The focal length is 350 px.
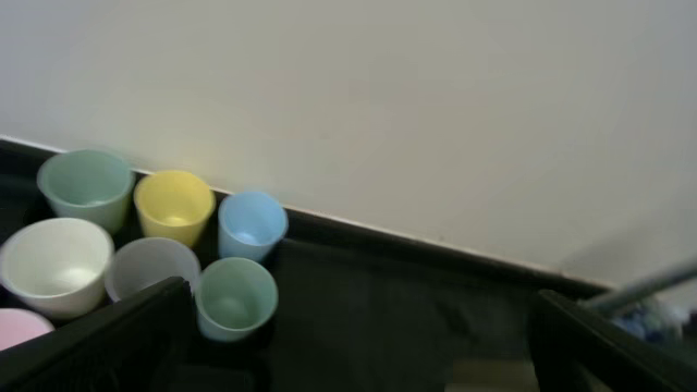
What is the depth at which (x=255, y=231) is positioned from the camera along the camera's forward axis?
0.431 metres

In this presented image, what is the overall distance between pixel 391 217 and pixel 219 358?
27.9cm

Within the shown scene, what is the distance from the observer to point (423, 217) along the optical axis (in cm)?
50.5

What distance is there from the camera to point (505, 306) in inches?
24.17

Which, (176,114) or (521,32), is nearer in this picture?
(521,32)

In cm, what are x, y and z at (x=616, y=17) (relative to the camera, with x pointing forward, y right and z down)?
(29.7, 23.5, -15.2)

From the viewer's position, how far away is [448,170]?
435 mm

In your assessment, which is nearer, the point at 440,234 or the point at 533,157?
the point at 533,157

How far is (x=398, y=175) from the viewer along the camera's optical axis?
43.9 cm

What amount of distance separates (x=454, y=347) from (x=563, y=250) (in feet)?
0.839

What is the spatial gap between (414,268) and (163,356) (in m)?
0.521

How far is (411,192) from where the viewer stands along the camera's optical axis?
464 millimetres

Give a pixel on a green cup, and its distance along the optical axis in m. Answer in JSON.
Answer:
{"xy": [84, 186], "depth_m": 0.369}

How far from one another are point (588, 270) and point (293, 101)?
62.7 cm

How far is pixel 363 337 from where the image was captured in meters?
0.465

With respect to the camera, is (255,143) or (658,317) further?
(658,317)

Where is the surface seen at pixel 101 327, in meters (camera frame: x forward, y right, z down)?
(0.069, -0.047, 0.026)

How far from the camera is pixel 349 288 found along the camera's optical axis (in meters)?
0.502
